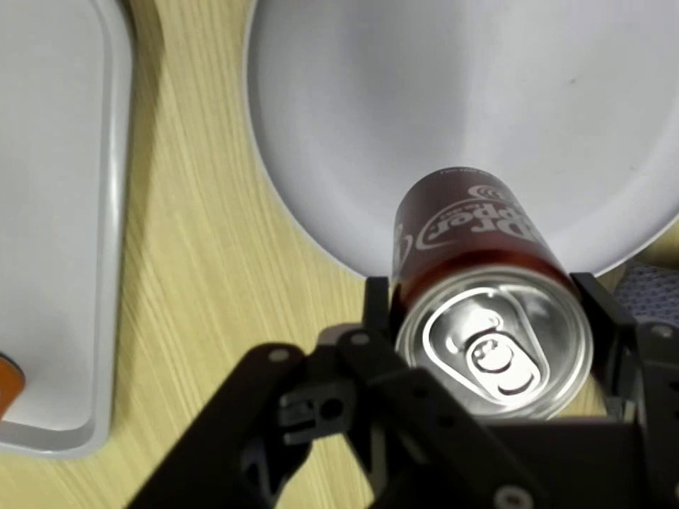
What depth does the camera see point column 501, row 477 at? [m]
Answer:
Approx. 0.07 m.
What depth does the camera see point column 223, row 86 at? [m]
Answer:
Approx. 0.29 m.
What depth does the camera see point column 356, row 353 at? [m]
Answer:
Approx. 0.11 m.
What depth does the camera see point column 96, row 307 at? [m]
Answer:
Approx. 0.38 m.
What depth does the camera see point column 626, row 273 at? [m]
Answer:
Approx. 0.30 m.
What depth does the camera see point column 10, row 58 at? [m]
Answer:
Approx. 0.29 m.
